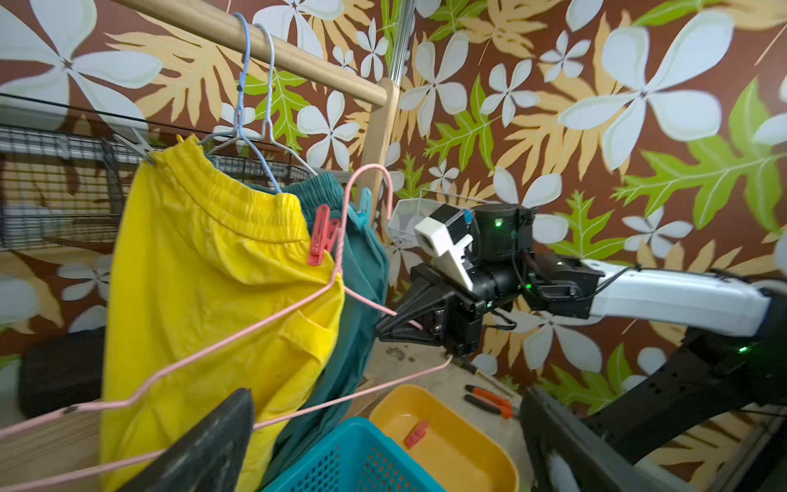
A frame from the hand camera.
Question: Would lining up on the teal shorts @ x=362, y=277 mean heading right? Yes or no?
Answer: no

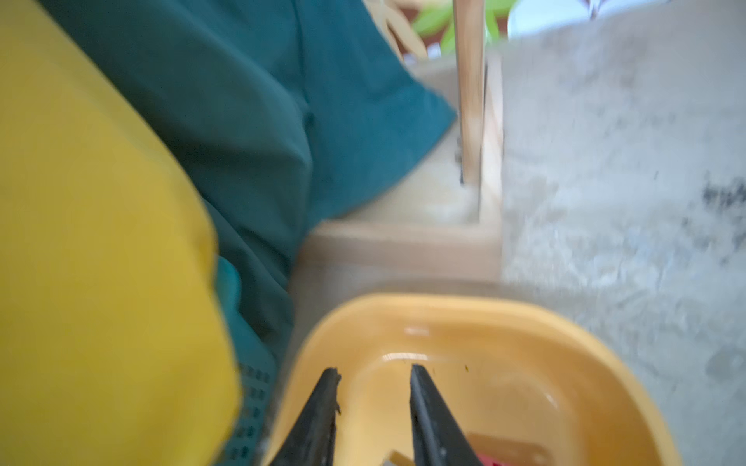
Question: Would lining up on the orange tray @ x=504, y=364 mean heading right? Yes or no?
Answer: yes

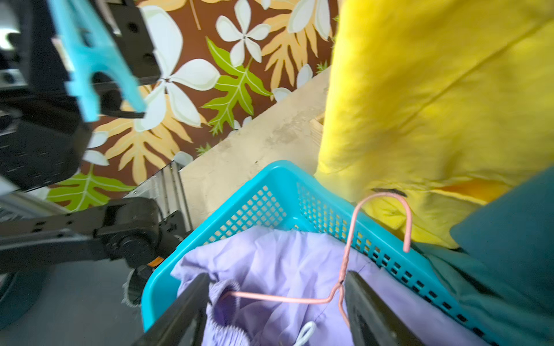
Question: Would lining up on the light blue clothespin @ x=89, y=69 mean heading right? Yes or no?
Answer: no

